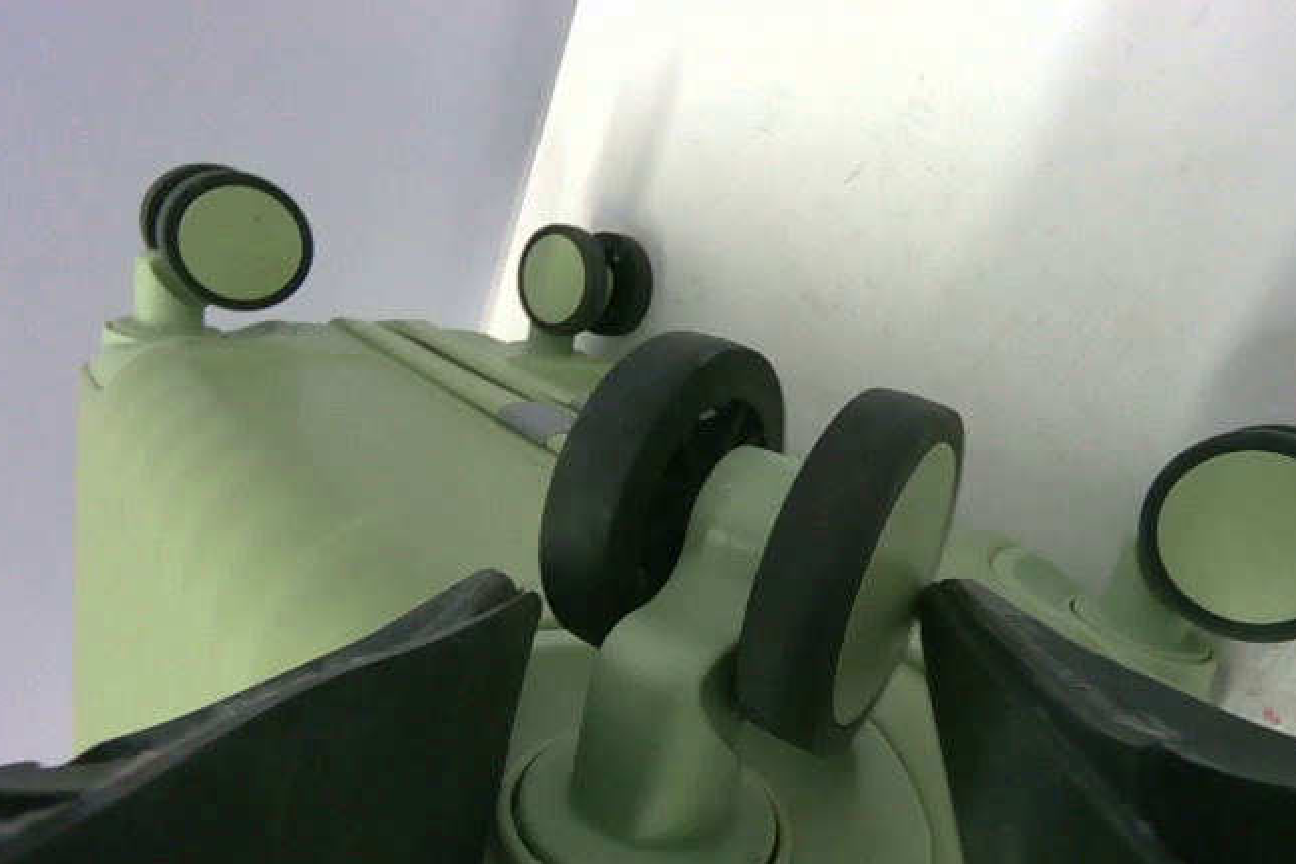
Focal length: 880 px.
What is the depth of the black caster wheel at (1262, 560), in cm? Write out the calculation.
Actual size ~ 5.5 cm
Edges: (1262, 426), (1262, 641)
Size in the image = 641 - 426 = 215 px
Depth = focal length * actual size / size in the image = 880 * 5.5 / 215 = 22.5 cm
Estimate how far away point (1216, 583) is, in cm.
22.5
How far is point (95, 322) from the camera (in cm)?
47.2
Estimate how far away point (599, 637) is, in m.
0.122
